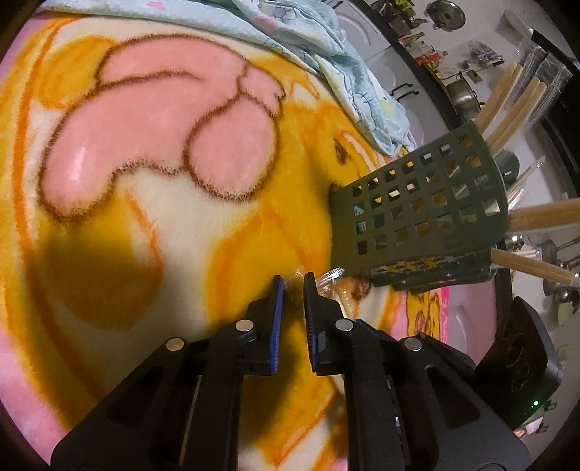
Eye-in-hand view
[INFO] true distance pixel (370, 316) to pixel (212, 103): 19.6 cm
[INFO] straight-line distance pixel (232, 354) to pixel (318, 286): 7.9 cm
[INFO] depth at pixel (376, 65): 89.7 cm
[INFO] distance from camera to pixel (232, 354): 6.4 cm
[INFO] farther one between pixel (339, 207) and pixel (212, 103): pixel (339, 207)
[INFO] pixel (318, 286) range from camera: 13.4 cm
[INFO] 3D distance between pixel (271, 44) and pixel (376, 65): 112.9 cm
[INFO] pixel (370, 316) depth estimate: 16.8 cm
